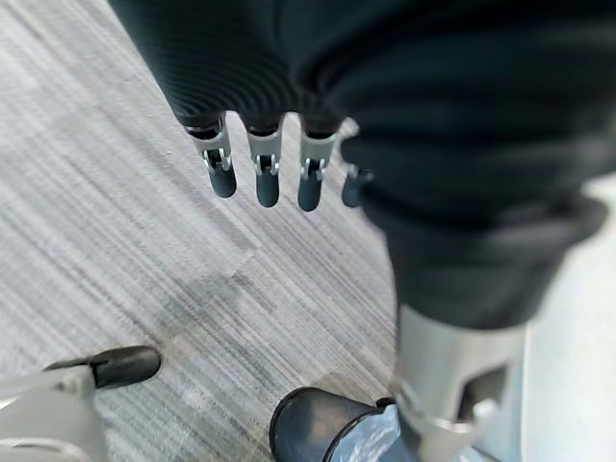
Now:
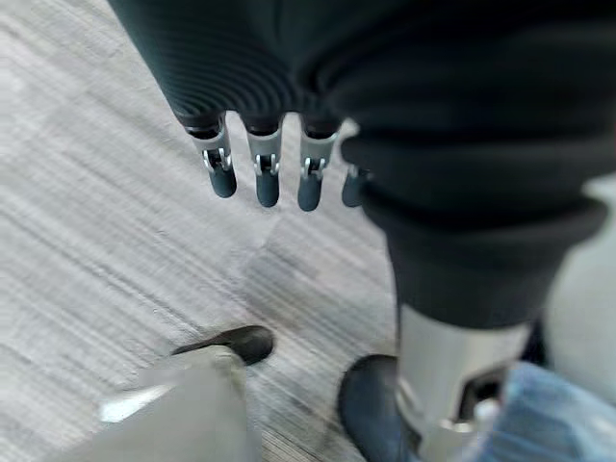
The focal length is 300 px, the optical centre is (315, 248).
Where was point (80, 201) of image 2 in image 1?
[69, 205]
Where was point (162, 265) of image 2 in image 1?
[136, 277]
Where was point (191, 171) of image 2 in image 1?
[181, 198]
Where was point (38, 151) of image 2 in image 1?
[38, 150]
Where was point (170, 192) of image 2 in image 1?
[158, 212]
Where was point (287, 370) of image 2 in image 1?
[231, 390]
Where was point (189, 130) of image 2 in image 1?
on the gripper
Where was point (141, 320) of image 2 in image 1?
[103, 326]
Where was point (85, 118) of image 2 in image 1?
[91, 130]
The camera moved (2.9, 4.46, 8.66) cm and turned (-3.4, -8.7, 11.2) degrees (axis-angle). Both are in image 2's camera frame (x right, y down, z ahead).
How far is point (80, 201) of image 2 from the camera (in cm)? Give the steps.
In image 1: (69, 205)
Lens distortion: small
Without the rotation = (69, 205) rotated by (3.4, 8.7, -11.2) degrees = (131, 232)
Parallax in x = 131 − 80 = 51 px
Pixels from centre = 131 − 315 = -184 px
Depth = (focal length × move right − pixels from centre × move ahead) / parallax = (300 × 2.9 − (-184) × 8.66) / 51 = (870 − (-1593.44)) / 51 = 2463.44 / 51 = 48.3 cm
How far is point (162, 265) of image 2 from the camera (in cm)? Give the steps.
In image 1: (136, 277)
Lens distortion: small
Without the rotation = (136, 277) rotated by (3.4, 8.7, -11.2) degrees = (200, 285)
Parallax in x = 200 − 162 = 38 px
Pixels from centre = 200 − 315 = -115 px
Depth = (focal length × move right − pixels from centre × move ahead) / parallax = (300 × 2.9 − (-115) × 8.66) / 38 = (870 − (-995.9)) / 38 = 1865.9 / 38 = 49.1 cm
